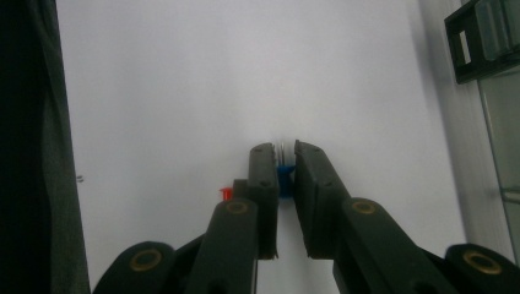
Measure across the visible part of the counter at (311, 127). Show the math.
True size ~ 17.5 cm
Edge pixels: (74, 143), (483, 117)
Size in pixels = sqrt((483 - 74)**2 + (143 - 117)**2) = 410 px
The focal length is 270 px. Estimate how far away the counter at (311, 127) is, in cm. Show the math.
Depth = focal length * true size / size in pixels = 270 * 17.5 / 410 = 11.5 cm
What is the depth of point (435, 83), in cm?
11.2
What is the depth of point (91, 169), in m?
0.116
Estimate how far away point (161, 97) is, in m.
0.116
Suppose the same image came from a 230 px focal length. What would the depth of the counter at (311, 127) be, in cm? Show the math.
Depth = focal length * true size / size in pixels = 230 * 17.5 / 410 = 9.8 cm
